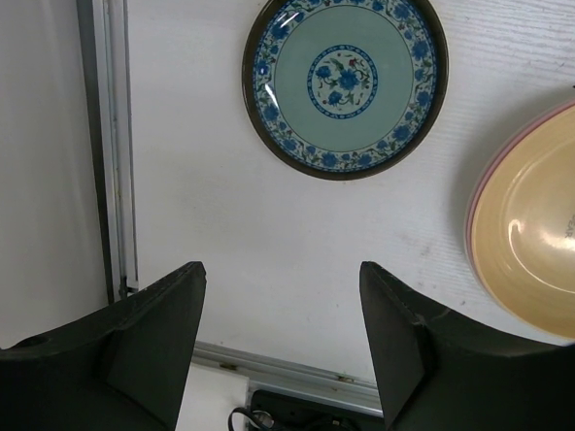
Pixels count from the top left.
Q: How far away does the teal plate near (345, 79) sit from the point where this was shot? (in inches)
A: 11.5 in.
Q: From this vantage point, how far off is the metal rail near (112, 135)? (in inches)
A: Depth: 14.5 in.
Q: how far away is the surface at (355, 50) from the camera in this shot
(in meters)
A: Somewhere near 0.284 m.
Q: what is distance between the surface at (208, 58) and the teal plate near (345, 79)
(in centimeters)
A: It comes to 11.3 cm.
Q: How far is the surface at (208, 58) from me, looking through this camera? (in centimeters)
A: Maybe 31.3 cm.
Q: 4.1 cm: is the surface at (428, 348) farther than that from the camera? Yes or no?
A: Yes.
